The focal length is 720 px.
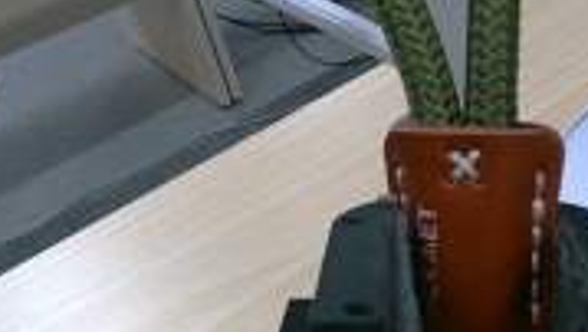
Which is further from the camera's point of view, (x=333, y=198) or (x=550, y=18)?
(x=550, y=18)

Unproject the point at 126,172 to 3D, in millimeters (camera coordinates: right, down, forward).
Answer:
(-327, 16, 1514)

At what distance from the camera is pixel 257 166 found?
413 mm

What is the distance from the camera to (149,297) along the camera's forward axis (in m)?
0.349

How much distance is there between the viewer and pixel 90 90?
1817mm

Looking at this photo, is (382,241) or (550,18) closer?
(382,241)

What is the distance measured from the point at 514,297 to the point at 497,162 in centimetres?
2.0

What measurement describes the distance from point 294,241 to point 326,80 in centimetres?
127.4

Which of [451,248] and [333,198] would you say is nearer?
[451,248]

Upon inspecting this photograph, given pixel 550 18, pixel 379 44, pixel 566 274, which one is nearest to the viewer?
pixel 566 274

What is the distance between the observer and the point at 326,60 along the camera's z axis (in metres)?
1.671

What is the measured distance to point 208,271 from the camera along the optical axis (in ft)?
1.157

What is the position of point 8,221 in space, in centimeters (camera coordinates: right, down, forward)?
(-54.0, 11.1, 147.9)

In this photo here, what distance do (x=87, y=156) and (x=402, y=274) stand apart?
157.2 centimetres

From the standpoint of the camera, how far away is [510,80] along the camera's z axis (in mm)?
98

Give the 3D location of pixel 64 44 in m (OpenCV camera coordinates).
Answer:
(-0.595, -0.319, 2.045)

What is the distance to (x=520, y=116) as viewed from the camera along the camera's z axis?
392 millimetres

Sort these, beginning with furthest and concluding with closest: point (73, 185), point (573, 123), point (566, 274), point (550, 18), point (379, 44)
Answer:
point (73, 185), point (550, 18), point (573, 123), point (379, 44), point (566, 274)

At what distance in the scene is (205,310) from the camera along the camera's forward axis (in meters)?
0.333

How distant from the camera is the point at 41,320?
0.355 metres

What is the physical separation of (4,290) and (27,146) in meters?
1.378

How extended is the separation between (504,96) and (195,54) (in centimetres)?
152.4

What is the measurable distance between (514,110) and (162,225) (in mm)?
312
